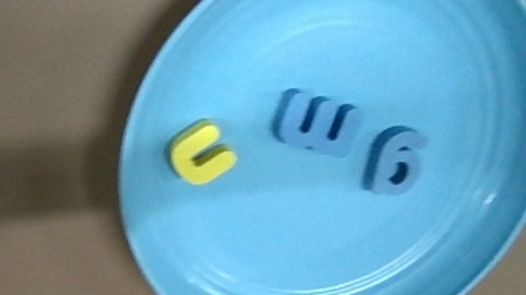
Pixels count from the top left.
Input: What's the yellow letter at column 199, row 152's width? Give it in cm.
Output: 2.3 cm
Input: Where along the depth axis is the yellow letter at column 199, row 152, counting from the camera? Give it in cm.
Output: 26.3 cm
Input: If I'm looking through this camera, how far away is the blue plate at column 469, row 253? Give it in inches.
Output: 11.7 in
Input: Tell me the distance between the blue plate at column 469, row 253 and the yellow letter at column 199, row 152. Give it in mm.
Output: 146 mm
